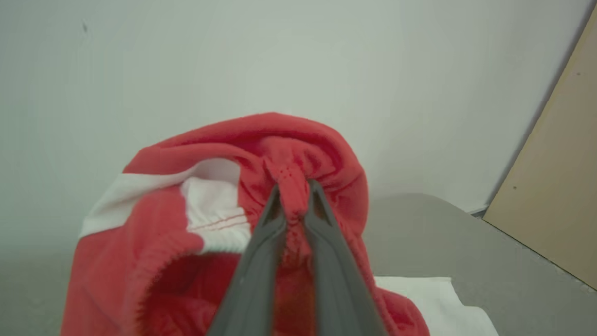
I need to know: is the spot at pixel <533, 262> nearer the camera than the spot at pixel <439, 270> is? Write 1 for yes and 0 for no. 0
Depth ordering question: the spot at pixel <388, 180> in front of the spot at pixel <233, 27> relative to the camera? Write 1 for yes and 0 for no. 0
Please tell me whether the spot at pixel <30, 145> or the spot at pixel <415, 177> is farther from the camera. Probably the spot at pixel <415, 177>.
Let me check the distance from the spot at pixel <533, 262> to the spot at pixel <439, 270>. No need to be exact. ~25cm
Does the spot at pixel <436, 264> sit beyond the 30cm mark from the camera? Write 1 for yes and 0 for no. 1
